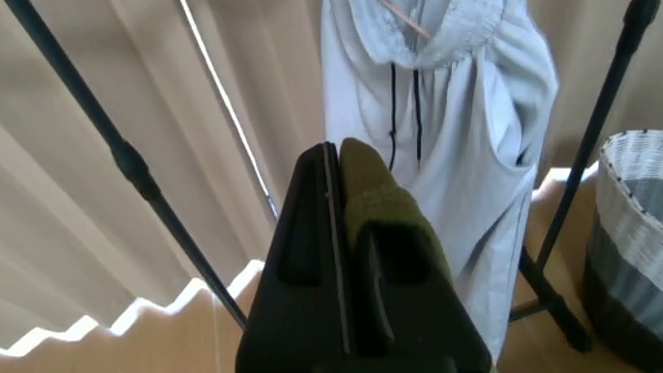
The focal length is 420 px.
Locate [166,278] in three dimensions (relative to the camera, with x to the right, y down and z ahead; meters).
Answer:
(-0.445, 0.247, 1.102)

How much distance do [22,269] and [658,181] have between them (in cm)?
143.0

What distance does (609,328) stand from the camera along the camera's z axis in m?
0.97

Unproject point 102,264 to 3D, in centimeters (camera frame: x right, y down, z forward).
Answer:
(-56.8, 19.3, 100.0)

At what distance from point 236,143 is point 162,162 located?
5.96 inches

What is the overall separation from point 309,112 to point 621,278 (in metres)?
0.69

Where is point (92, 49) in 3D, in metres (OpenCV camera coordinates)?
(-0.369, -0.212, 0.612)

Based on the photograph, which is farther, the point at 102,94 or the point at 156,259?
the point at 156,259

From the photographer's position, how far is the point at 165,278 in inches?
43.33

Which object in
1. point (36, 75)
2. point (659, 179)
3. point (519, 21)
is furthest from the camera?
point (659, 179)

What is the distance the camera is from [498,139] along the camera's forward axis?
299mm

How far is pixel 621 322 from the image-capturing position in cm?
92.1

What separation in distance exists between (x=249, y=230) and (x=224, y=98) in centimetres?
39.8

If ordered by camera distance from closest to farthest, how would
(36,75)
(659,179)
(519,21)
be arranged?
(519,21)
(36,75)
(659,179)

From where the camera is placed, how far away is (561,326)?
3.358 feet

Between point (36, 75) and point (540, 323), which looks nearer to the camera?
point (36, 75)

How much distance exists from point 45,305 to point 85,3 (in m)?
0.88

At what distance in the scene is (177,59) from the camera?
2.143 feet

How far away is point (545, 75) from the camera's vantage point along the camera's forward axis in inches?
10.97

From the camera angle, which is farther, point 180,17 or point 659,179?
point 659,179

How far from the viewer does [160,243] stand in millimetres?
987

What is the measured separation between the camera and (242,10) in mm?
639

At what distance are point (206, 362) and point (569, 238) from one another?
104.7 cm
